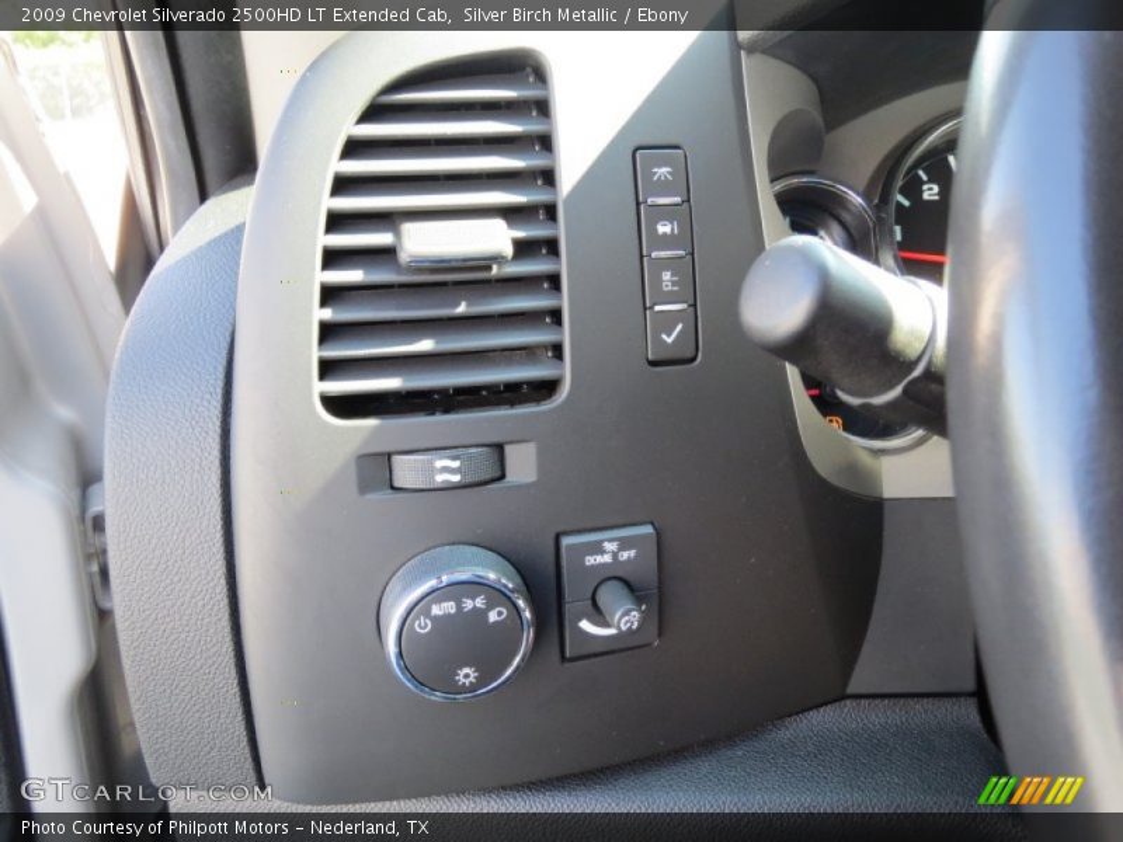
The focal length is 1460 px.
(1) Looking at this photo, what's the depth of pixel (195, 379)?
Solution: 0.594m
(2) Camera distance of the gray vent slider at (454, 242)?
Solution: 0.567m
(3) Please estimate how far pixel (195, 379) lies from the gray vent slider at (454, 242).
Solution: 0.122m
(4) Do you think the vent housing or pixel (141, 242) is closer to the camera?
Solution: the vent housing
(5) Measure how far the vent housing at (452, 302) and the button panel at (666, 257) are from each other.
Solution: 0.091m
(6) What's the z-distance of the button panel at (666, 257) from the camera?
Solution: 0.598m
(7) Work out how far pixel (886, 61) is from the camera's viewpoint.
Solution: 0.642m
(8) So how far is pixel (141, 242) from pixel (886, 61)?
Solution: 0.423m
